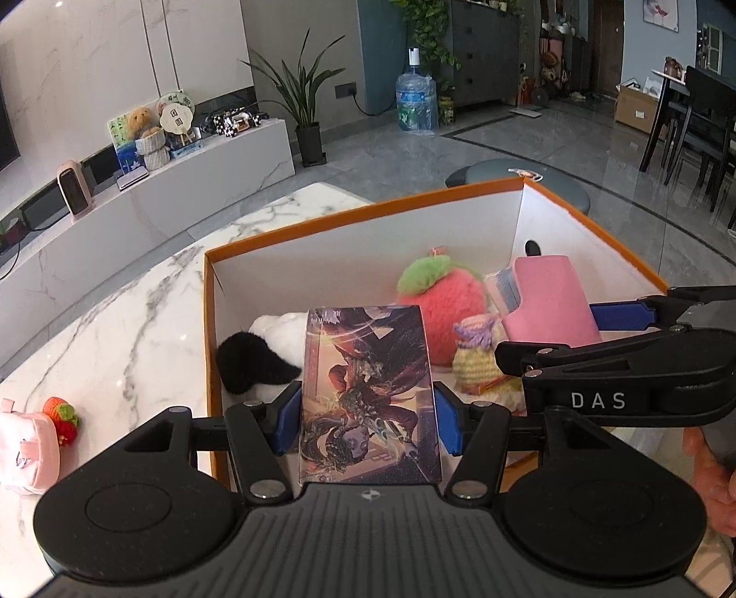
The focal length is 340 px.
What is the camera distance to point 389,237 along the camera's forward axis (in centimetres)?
28.2

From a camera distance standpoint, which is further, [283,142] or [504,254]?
[283,142]

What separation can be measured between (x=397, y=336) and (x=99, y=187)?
5.695ft

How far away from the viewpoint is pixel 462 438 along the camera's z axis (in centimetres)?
10.1

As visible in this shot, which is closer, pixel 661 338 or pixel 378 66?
pixel 661 338

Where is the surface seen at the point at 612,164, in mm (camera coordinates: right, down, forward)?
(1574, -929, 1674)

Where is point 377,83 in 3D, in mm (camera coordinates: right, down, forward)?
(50, -1516, 1958)

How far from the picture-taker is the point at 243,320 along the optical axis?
0.288 m

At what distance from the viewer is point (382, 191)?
143.4 centimetres

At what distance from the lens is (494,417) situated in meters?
0.093

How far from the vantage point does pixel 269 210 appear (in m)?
0.519

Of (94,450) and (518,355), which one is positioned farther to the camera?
(94,450)

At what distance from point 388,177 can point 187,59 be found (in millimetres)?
1171

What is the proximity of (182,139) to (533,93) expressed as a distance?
3243 mm

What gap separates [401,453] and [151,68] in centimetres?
176.5

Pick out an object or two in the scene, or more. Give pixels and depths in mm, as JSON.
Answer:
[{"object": "orange-rimmed box", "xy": [209, 295], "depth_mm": 211}, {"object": "illustrated card box", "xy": [368, 396], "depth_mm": 136}, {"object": "marble table", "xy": [138, 331], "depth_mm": 349}]

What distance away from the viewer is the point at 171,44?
3.343 feet

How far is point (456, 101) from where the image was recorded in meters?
2.101
